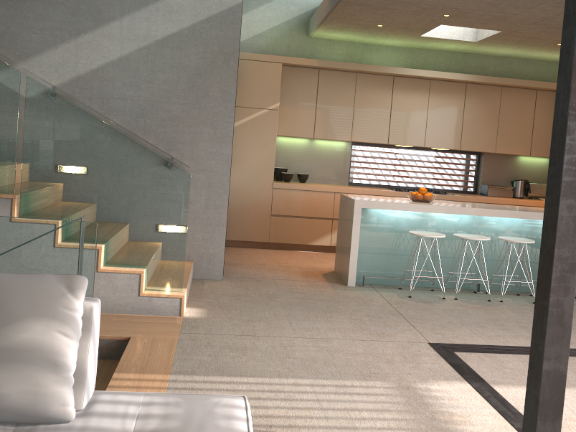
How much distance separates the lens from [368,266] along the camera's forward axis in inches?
266

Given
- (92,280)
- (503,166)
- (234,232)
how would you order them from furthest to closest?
(503,166)
(234,232)
(92,280)

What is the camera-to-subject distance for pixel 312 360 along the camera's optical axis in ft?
13.8

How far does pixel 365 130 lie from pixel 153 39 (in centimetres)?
356

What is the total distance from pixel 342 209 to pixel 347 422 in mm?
3971

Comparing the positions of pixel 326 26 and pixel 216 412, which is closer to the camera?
pixel 216 412

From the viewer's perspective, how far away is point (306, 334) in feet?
15.7

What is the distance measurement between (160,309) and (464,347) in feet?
7.65

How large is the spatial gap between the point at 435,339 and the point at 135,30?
3.95 metres

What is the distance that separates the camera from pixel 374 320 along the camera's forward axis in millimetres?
5320

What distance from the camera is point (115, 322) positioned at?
15.5 ft

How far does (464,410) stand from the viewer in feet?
11.7

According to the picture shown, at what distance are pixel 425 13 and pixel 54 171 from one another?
13.9 ft

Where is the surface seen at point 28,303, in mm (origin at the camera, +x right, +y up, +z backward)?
(-886, -296, -2201)

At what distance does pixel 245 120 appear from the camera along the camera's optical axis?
8.29 metres

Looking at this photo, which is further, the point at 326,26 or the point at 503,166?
the point at 503,166

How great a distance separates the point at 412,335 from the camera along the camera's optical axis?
4.96 metres

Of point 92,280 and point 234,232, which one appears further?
point 234,232

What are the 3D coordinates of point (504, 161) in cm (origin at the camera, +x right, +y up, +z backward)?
(323, 81, -935)

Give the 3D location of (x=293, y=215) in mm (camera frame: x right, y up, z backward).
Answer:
(69, 7, -8500)

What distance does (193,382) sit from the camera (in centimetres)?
368

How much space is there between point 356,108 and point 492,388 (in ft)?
17.7

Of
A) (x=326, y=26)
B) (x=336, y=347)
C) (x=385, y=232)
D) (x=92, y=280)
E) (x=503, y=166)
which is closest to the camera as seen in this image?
(x=92, y=280)
